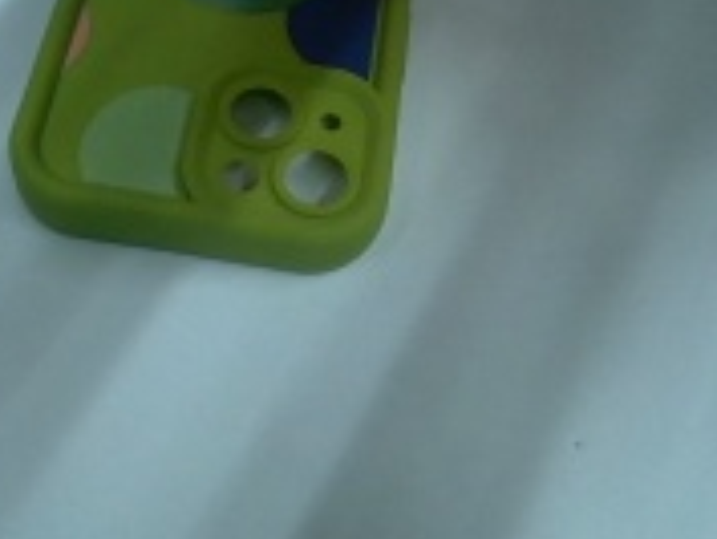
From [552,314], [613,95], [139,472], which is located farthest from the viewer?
[613,95]

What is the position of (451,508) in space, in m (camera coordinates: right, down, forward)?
(0.016, 0.043, 0.161)

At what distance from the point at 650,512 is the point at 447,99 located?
0.308 feet

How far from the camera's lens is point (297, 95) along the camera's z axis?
0.178m

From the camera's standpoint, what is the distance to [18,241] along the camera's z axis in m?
0.169

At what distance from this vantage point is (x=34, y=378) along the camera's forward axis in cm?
15.9

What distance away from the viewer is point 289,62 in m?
0.182

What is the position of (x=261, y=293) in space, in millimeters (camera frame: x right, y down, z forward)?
(-19, 5, 172)

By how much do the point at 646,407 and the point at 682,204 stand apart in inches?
1.87

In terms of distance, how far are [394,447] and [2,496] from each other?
0.071 meters

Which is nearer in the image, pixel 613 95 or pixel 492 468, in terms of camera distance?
pixel 492 468

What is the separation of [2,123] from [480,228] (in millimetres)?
103

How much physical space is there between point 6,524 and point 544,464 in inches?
3.83

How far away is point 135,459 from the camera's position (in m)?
0.156

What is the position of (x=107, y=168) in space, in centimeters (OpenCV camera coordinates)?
(-4.9, -2.0, 16.6)

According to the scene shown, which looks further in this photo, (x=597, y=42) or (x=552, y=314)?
(x=597, y=42)

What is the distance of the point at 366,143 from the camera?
175mm

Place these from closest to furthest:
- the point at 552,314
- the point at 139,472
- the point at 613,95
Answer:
the point at 139,472
the point at 552,314
the point at 613,95

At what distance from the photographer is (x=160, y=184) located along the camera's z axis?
0.545 feet

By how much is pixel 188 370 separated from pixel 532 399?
66 mm

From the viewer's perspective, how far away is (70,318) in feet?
0.539

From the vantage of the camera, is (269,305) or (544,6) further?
(544,6)

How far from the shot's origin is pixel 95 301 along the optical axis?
166 millimetres
